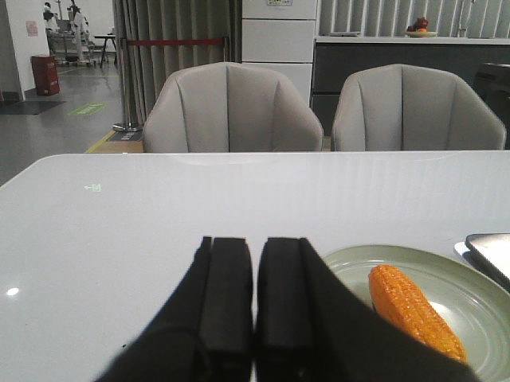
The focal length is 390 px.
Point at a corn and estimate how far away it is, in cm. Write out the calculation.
Location: (414, 309)
Endpoints: (369, 273), (467, 360)
Size in the image = sqrt((467 - 369)^2 + (360 - 273)^2) = 131 px
Actual size: about 10.5 cm
Depth = focal length * actual size / size in the image = 390 * 10.5 / 131 = 31.3 cm
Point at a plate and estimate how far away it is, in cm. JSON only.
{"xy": [446, 274], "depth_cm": 42.4}
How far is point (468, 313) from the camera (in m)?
0.379
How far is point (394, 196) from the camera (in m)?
0.655
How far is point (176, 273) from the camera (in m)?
0.446
